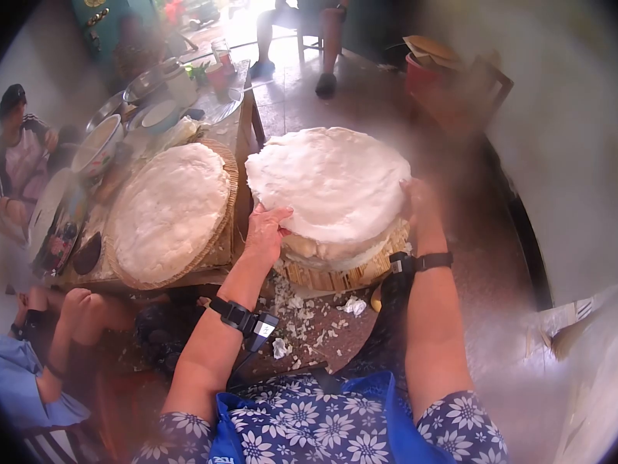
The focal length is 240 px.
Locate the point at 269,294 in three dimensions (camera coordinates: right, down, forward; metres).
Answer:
(-0.149, 0.230, 0.849)

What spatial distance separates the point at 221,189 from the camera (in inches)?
18.17

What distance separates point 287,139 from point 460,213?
83.9 cm

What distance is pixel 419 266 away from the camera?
365mm

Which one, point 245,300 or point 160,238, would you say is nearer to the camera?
point 245,300

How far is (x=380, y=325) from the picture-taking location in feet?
1.39

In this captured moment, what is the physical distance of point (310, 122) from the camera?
1.25 metres

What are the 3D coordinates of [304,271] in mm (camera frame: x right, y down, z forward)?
(-11, 102, 609)

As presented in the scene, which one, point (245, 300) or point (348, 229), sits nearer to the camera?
point (245, 300)

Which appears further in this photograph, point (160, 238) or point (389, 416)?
point (160, 238)

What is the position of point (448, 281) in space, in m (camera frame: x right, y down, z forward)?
(0.215, 0.077, 0.315)

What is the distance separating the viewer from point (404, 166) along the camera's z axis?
492 mm

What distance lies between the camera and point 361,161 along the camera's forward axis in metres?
0.55

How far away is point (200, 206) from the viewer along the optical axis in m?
0.45

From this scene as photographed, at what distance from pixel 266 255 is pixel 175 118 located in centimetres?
56.2

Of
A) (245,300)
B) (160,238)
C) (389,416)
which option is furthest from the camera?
(160,238)

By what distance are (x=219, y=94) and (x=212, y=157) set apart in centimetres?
38.3

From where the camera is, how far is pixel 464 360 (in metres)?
0.24

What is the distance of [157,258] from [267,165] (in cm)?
29.8

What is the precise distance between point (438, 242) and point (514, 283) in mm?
917

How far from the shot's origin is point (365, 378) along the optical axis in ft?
0.94

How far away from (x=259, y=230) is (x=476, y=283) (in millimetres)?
932

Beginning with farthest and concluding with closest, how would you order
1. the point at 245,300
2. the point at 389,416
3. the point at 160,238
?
the point at 160,238, the point at 245,300, the point at 389,416
